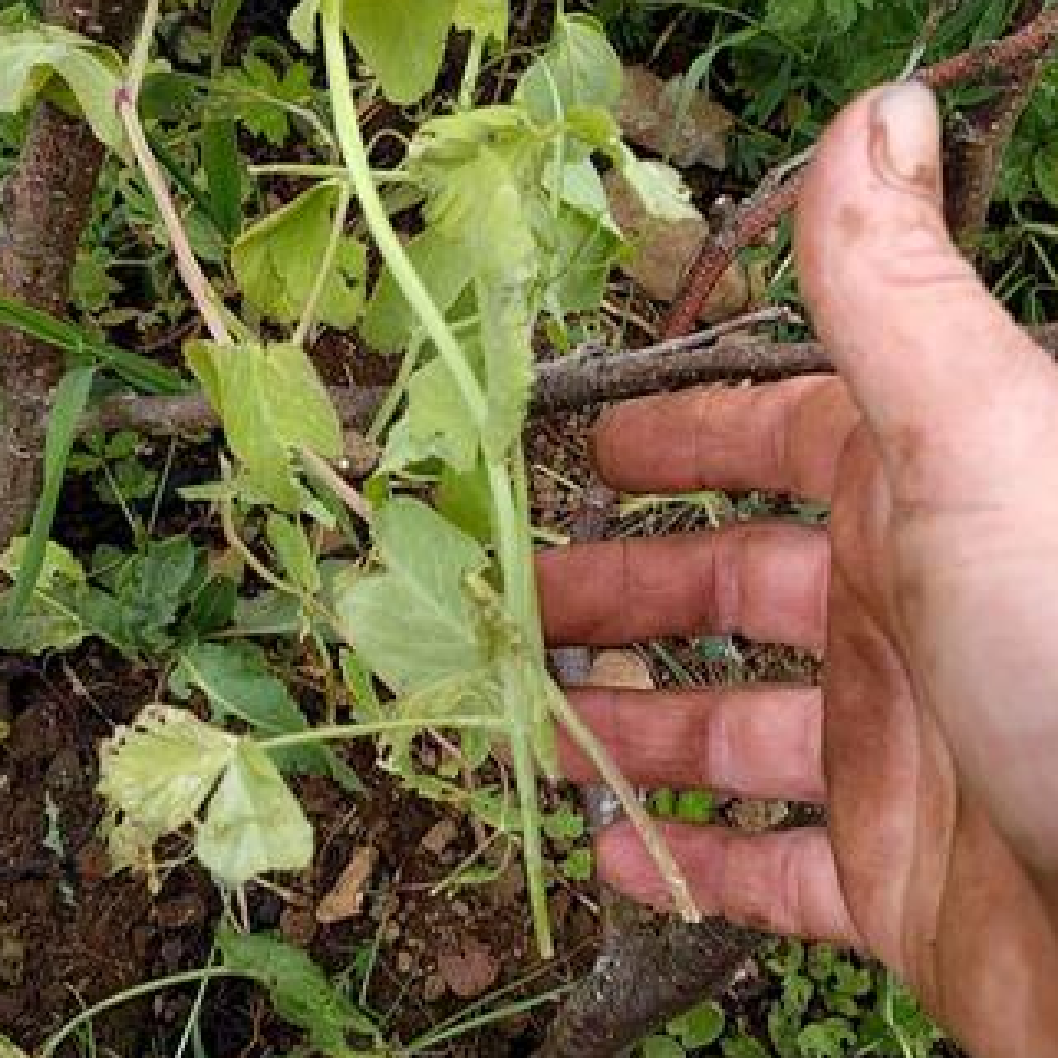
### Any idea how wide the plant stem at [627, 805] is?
approx. 0.4 cm

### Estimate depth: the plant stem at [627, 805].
approx. 56.9 cm

